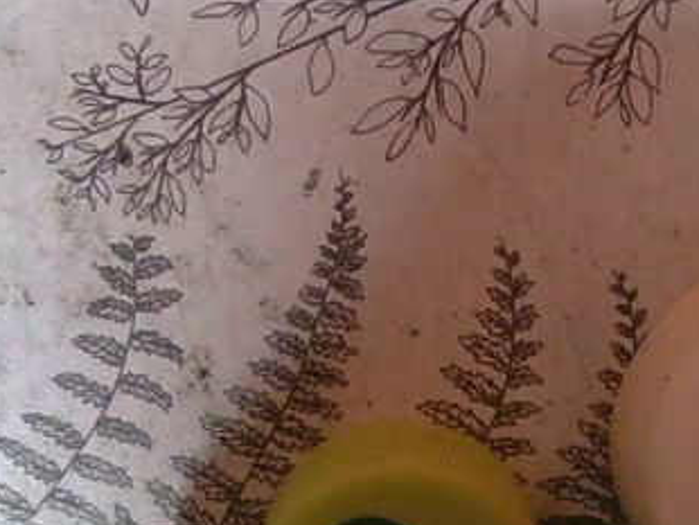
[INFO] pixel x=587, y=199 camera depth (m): 0.09
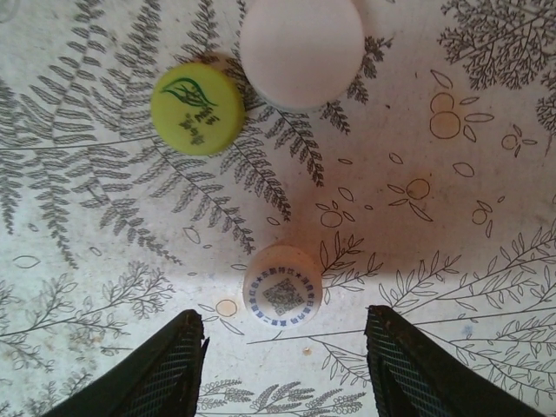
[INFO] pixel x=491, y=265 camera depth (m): 0.13
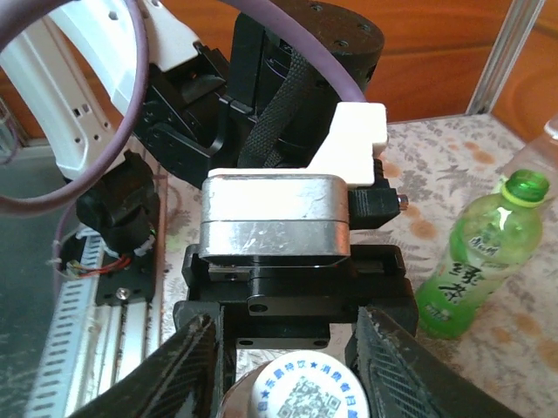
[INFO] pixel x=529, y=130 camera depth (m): 0.72
